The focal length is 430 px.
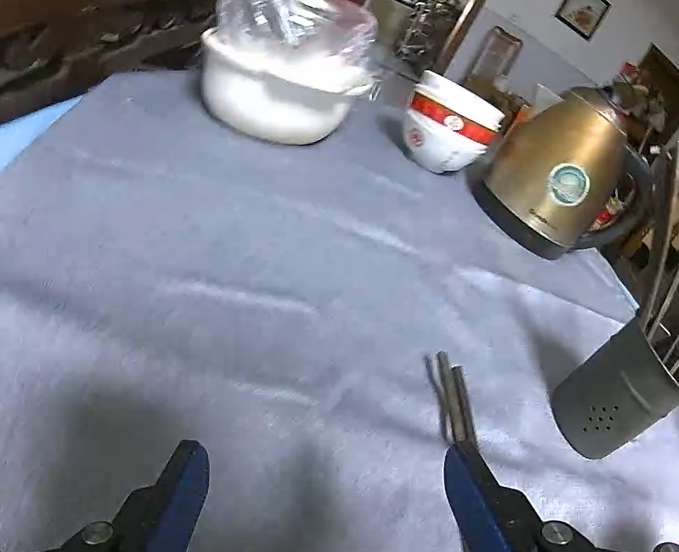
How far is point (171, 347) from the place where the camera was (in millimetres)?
211

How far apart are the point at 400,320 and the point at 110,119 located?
1.049ft

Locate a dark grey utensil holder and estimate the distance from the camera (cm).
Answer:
(616, 399), 25.6 cm

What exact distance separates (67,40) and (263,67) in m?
0.220

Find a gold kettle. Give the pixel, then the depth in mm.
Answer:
(564, 171), 454 mm

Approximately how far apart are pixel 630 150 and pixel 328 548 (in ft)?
1.854

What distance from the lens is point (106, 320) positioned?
0.205 metres

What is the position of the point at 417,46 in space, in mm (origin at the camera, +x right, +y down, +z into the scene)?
(903, -2657, 4418)

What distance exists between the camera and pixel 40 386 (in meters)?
0.163

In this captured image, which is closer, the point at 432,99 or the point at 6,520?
the point at 6,520

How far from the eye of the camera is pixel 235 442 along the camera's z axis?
18.9 centimetres

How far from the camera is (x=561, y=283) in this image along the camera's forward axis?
0.492 m

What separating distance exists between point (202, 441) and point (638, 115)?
5716mm

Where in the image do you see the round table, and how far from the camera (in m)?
(156, 290), 0.234 m

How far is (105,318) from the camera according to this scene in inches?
8.10

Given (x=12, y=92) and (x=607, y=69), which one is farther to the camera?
(x=607, y=69)

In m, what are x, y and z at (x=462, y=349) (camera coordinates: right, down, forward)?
(0.092, 0.053, 0.310)

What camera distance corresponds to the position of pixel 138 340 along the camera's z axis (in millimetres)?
205

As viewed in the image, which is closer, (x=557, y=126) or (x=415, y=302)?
(x=415, y=302)

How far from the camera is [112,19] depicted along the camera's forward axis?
15.49 inches
